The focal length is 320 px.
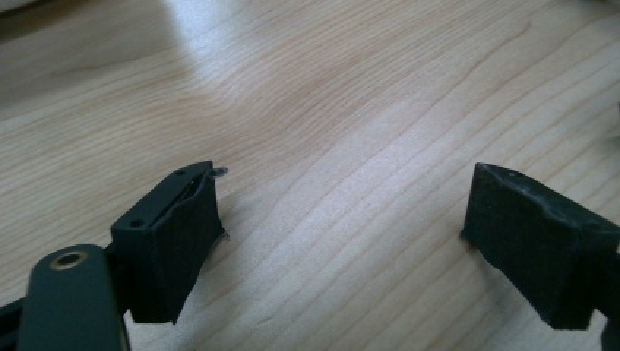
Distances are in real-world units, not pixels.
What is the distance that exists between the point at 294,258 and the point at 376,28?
0.11 meters

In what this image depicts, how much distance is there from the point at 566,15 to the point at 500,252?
0.14 metres

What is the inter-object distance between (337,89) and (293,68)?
21 millimetres

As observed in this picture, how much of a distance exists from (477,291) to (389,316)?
0.03m

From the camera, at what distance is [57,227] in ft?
0.33

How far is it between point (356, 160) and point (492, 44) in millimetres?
87

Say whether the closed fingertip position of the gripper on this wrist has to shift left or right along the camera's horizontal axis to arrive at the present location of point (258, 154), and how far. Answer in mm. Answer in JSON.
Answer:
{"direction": "left", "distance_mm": 29}

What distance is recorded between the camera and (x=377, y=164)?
111 millimetres

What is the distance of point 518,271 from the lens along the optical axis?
72 mm

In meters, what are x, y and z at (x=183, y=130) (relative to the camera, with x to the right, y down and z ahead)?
(-0.046, -0.016, 0.117)

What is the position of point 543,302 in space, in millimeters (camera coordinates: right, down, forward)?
(49, 26, 65)

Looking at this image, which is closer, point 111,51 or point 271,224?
point 271,224

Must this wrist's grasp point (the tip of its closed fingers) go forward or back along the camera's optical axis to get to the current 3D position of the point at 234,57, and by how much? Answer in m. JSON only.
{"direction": "forward", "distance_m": 0.022}

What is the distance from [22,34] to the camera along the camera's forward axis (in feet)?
0.46

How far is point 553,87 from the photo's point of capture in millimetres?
128

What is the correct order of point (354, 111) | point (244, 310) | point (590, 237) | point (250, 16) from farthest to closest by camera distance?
point (250, 16)
point (354, 111)
point (244, 310)
point (590, 237)

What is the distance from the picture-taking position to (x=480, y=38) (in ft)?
0.46

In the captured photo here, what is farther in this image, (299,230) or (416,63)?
(416,63)

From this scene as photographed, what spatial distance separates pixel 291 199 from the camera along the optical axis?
0.10 m

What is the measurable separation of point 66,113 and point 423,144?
0.14 meters

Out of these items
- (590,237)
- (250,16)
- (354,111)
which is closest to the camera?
(590,237)

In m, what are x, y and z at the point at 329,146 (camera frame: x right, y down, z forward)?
(0.008, -0.010, 0.114)

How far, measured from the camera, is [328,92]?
12.6 centimetres

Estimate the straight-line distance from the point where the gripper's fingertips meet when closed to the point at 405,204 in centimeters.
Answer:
2.3

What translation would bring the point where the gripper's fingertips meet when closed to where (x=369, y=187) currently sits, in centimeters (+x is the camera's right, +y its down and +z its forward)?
(1.0, -0.2, -0.5)

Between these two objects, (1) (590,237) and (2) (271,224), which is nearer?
(1) (590,237)

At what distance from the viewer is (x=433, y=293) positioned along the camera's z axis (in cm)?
9.2
